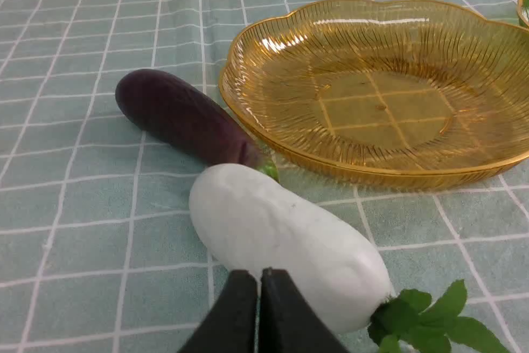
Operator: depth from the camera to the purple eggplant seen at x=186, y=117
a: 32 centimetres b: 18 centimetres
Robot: a: 32 centimetres
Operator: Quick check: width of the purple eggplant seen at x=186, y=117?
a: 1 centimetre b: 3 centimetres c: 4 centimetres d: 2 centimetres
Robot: c: 4 centimetres
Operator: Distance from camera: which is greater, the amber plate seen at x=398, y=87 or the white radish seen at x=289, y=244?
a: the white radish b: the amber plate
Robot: b: the amber plate
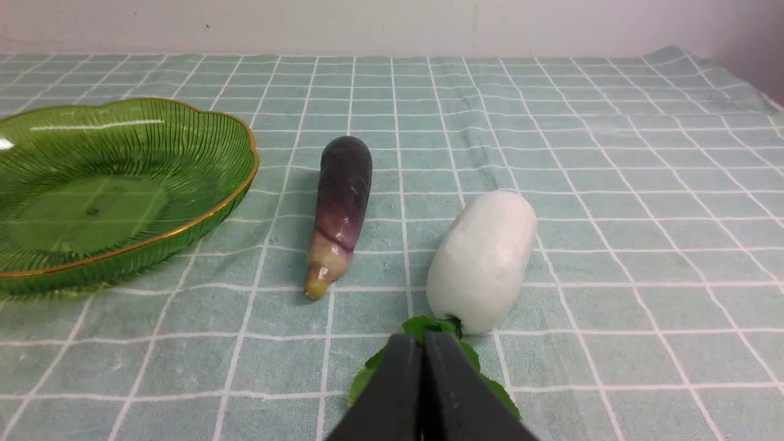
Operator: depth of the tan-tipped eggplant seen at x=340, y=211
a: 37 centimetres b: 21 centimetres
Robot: a: 37 centimetres
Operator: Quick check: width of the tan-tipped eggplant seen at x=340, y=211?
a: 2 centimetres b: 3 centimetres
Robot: b: 3 centimetres
